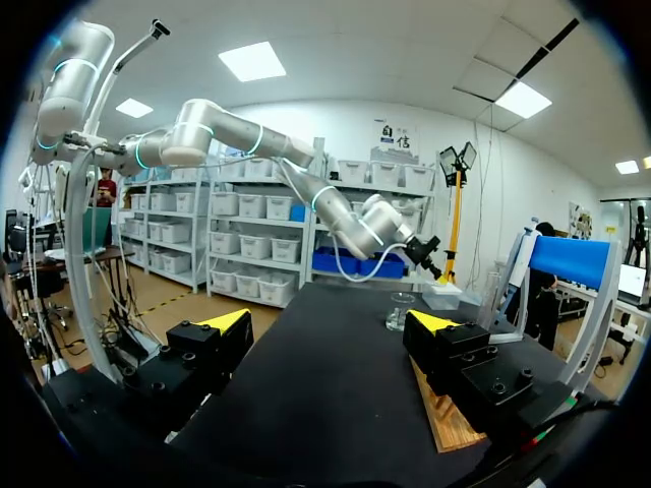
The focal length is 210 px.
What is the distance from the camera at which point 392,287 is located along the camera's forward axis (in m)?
2.323

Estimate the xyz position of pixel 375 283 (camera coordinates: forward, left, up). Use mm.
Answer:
(2308, -508, -502)

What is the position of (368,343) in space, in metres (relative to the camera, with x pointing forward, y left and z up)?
(0.414, -0.083, -0.225)

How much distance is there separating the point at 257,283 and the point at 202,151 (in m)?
1.802

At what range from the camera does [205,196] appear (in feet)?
7.761

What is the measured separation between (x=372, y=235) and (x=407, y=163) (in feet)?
6.929

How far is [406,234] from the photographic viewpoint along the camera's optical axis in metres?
0.652

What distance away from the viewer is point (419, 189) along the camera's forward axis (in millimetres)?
1876

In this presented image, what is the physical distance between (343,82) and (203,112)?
223.8cm

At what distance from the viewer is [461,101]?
1840mm

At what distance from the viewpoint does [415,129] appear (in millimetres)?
2299

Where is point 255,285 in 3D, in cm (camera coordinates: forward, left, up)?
(207.9, 76.1, -48.7)

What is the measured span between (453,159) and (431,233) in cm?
78.6

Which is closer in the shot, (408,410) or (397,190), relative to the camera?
(408,410)

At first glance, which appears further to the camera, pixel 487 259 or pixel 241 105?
pixel 241 105

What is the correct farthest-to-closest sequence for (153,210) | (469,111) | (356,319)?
(153,210) > (469,111) > (356,319)

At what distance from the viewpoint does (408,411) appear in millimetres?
211

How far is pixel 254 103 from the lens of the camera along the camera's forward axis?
99.92 inches

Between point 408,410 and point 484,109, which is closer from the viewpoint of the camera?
point 408,410

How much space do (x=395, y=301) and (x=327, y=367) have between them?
8.96 inches

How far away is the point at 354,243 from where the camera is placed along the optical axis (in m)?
0.607

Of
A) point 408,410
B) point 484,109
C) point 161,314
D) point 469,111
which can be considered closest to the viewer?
point 408,410

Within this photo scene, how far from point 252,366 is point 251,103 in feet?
10.791
